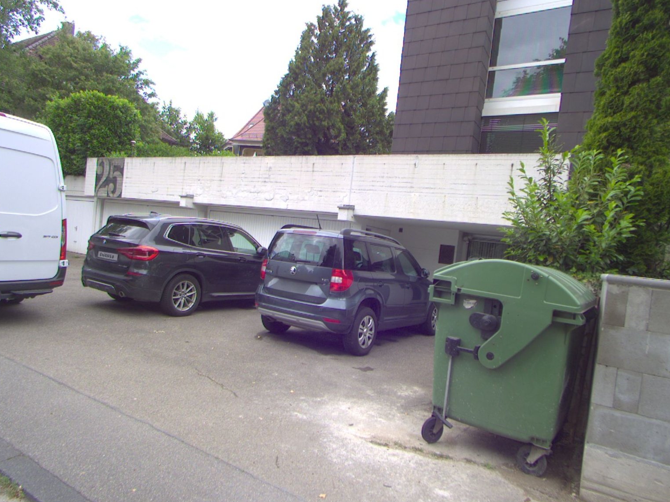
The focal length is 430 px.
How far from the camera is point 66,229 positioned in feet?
20.0

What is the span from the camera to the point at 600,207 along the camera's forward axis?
14.7ft

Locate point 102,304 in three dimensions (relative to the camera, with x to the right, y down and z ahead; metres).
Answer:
(-4.11, 0.92, 7.59)

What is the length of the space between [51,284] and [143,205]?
946 cm

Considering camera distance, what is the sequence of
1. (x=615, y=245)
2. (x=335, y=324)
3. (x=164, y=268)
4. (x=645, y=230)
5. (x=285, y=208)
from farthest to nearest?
(x=285, y=208) → (x=164, y=268) → (x=335, y=324) → (x=645, y=230) → (x=615, y=245)

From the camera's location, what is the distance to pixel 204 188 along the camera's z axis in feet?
41.0

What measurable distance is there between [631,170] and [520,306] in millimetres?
2491

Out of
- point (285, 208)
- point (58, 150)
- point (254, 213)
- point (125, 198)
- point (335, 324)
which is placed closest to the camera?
point (335, 324)

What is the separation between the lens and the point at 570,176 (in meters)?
4.52

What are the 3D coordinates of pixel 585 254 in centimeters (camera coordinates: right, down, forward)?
(249, 3, 433)

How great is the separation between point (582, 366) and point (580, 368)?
0.27 ft

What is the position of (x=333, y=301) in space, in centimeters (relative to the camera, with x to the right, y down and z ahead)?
(-3, 63, 560)

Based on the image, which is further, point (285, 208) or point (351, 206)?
point (285, 208)

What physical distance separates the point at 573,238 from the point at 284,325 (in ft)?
14.1

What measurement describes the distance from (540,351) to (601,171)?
2.58 metres

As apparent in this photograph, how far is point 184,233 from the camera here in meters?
7.22

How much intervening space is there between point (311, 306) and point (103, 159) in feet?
41.8

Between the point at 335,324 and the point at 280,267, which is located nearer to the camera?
the point at 335,324

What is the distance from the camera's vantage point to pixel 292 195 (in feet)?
35.6

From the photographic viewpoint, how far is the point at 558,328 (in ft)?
9.52

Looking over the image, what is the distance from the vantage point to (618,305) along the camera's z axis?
9.00 ft

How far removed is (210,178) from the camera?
487 inches

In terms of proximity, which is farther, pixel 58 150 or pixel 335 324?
pixel 58 150
